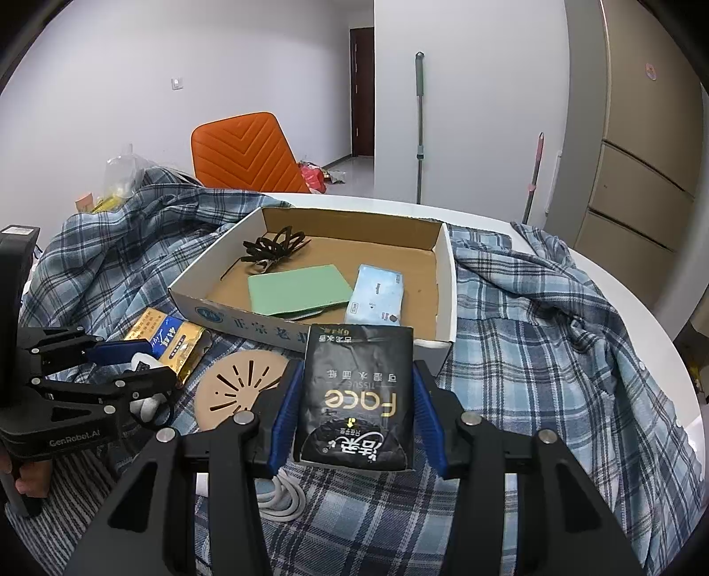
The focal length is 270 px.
The distance between the lens and the spot at pixel (201, 421) is 14.3 centimeters.
The spot at pixel (302, 167) appears at a camera distance of 233.7 centimeters.
The spot at pixel (179, 122) appears at a camera distance of 125.7 centimeters.
The distance between the lens and the spot at pixel (337, 495) is 12.7 centimeters.
Seen from the camera, the spot at pixel (328, 332) lies at a depth of 11.9 centimeters.
